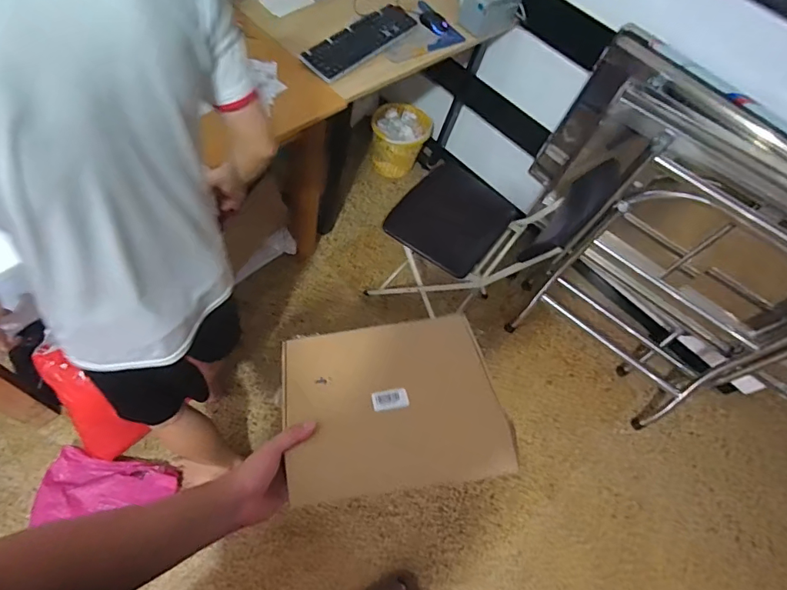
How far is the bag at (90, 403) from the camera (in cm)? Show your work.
Edges: (32, 355), (135, 444)
Actual span ≈ 38.2 cm
Span in the image = √((135 - 32)² + (444 - 355)²) = 136 px
Focal length ≈ 470 px
Depth = focal length × actual span / span in the image = 470 × 38.2 / 136 = 132.0 cm
